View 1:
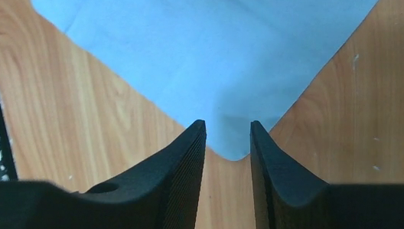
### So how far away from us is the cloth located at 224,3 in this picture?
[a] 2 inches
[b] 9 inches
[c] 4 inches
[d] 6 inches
d

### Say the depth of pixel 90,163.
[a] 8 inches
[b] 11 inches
a

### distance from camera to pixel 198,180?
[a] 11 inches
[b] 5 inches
b

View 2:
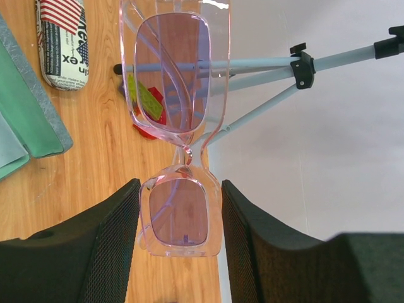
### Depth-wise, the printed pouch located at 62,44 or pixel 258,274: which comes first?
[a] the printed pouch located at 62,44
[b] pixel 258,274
b

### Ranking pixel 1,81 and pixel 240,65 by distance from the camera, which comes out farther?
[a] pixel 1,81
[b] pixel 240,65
b

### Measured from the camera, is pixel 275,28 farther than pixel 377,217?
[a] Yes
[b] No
a

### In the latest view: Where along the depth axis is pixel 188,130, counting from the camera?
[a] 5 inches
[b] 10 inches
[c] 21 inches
a

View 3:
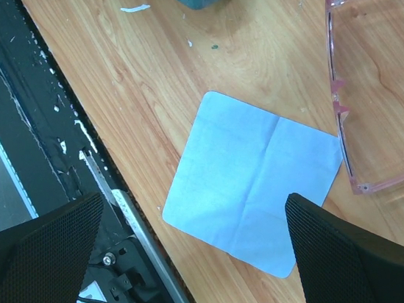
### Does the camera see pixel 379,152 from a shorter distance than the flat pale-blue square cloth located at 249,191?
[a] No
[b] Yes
b

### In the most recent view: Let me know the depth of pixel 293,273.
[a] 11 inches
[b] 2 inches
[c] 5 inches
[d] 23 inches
a

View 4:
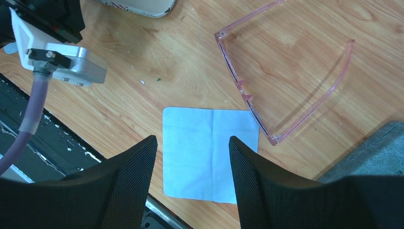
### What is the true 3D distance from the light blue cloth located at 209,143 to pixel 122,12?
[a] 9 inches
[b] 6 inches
a

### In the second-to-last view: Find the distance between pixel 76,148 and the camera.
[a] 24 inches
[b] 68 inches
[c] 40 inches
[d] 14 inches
d

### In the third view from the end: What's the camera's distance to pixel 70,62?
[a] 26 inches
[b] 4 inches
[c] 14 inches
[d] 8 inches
c

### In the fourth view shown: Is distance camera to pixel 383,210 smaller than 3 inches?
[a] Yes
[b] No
a

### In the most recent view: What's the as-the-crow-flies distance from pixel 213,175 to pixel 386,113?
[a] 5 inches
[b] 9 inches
b

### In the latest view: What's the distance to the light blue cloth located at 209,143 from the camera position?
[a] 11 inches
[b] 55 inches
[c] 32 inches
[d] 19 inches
a

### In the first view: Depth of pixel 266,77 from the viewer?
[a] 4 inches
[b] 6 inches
b

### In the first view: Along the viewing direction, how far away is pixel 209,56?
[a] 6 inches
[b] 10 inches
a

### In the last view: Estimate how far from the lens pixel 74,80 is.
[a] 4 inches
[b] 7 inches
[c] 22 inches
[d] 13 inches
b

